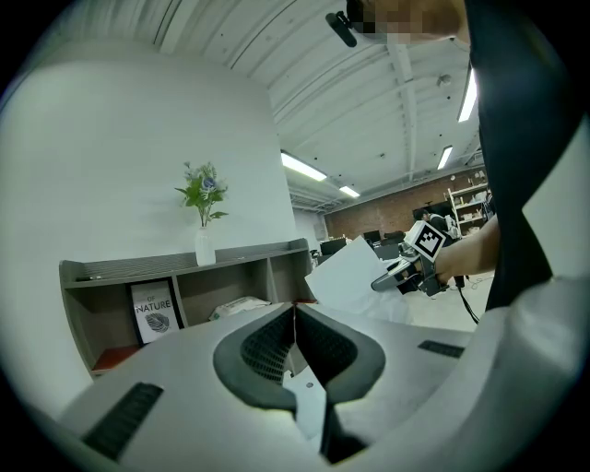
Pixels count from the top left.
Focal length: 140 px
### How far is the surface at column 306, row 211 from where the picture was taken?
roughly 188.1 in

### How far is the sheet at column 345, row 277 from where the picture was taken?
roughly 12.8 in

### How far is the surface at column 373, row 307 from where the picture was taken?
roughly 11.8 in

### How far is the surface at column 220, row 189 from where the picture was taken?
roughly 14.1 in

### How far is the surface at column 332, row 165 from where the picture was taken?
roughly 117.1 in

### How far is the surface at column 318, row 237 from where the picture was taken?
roughly 189.8 in

